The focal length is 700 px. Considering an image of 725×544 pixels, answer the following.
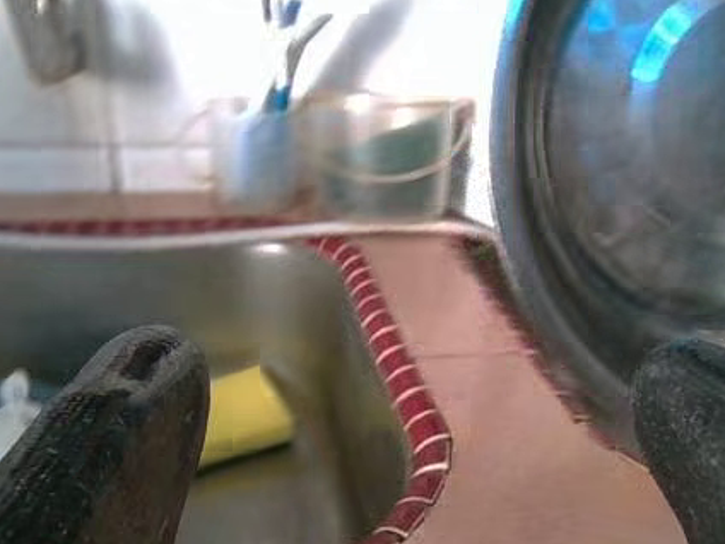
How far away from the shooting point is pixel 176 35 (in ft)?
1.753

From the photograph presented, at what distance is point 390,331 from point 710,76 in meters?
0.245

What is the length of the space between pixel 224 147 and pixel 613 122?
0.384m

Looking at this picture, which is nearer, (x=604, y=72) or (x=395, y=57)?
(x=604, y=72)

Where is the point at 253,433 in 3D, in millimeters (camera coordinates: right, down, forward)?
(-81, 121, 509)

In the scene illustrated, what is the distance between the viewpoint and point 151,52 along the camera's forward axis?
53.6 cm

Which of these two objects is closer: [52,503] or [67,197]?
[52,503]

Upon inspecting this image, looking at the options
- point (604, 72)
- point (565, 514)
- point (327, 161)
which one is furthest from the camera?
point (327, 161)

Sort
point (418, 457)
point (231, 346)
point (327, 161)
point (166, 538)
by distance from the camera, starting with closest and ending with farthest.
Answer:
1. point (166, 538)
2. point (418, 457)
3. point (327, 161)
4. point (231, 346)

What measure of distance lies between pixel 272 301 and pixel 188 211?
9.7 cm

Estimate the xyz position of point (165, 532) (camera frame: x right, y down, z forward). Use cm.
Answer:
(-2.4, 3.2, 8.3)

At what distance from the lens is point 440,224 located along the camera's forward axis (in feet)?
1.701

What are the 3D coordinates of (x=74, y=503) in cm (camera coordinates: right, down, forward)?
(-2.6, 2.1, 6.1)

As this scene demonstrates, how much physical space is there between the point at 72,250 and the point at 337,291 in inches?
7.55

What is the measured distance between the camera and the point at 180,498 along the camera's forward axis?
0.295 feet

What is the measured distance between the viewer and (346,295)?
0.455 meters

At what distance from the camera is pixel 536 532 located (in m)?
0.256

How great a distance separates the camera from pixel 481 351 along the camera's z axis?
1.234 ft

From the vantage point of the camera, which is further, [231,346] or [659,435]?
[231,346]

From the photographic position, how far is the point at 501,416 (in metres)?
0.323

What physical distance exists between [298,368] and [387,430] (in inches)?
7.91

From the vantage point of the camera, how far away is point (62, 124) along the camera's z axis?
21.50 inches

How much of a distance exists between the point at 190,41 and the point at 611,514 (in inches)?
17.64
